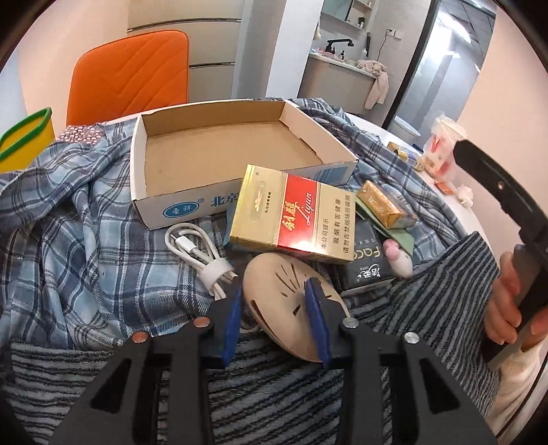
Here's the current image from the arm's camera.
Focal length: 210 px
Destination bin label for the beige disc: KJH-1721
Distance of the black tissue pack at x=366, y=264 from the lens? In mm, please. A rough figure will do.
159 mm
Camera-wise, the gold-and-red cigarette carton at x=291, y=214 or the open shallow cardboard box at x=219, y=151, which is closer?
the gold-and-red cigarette carton
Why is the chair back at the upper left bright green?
It isn't green; the chair back is orange.
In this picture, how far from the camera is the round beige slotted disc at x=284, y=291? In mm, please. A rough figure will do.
111 mm
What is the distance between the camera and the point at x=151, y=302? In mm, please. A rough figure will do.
123 mm
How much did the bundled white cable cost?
Can't tell from the photo.
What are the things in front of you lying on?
Rumpled dark patterned fabric.
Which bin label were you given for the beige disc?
KJH-1721
